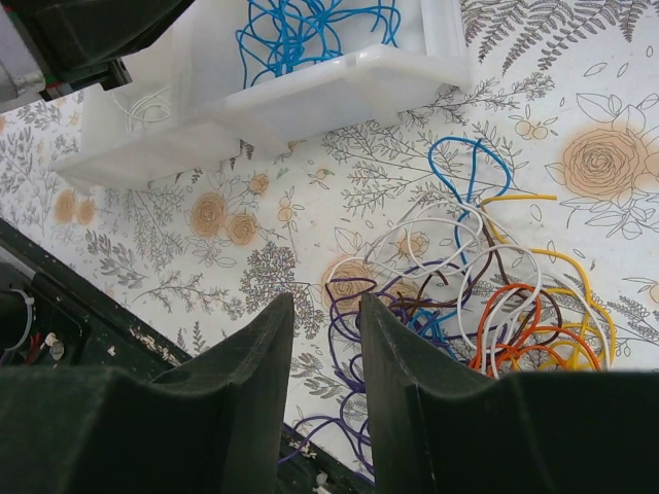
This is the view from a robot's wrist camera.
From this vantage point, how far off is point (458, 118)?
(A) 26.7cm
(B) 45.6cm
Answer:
A
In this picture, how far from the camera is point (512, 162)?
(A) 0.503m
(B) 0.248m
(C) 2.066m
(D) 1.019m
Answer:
B
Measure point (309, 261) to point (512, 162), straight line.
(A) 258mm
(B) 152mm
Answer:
B
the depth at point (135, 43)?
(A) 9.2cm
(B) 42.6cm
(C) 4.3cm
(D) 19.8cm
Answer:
D
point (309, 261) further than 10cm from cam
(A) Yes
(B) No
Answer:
A
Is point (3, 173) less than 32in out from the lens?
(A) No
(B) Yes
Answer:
B
